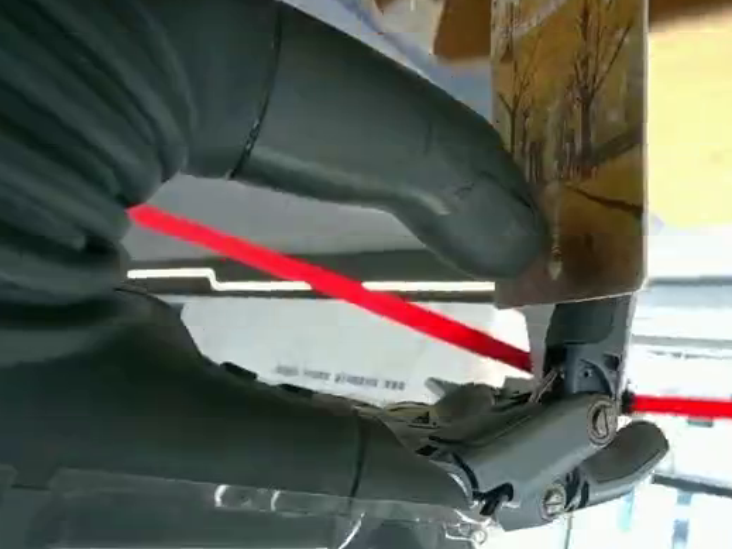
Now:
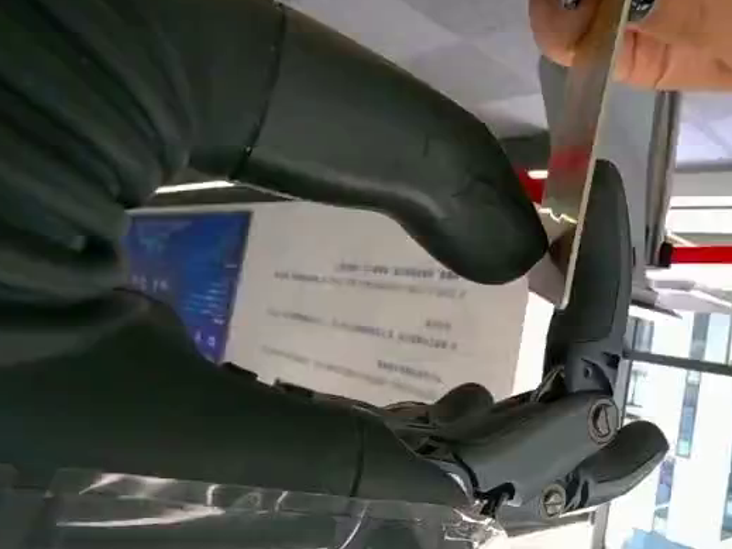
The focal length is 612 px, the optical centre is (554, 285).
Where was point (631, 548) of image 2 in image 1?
out of view
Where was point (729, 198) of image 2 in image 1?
[677, 311]
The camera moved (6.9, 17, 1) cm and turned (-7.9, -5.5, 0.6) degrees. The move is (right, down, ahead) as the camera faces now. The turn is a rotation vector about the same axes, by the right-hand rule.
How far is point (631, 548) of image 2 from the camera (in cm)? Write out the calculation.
Same point in image 1: out of view, so can't triangulate
Depth ≈ 421.6 cm
